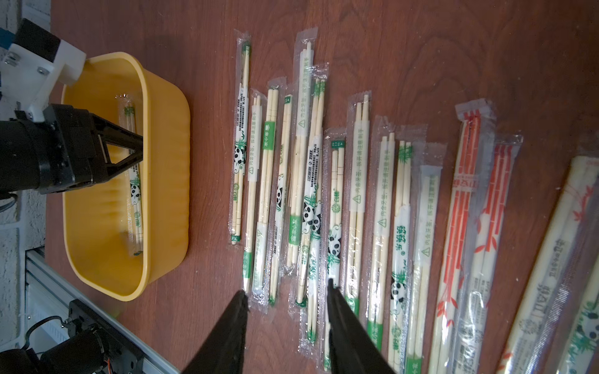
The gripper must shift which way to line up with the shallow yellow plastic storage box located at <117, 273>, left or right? I'd say left.
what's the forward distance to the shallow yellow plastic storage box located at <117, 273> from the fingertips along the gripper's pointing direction I'd say 0.126m.
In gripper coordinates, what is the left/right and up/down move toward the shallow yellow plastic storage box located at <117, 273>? It's 0.221m to the left and 0.123m down in the gripper's frame.
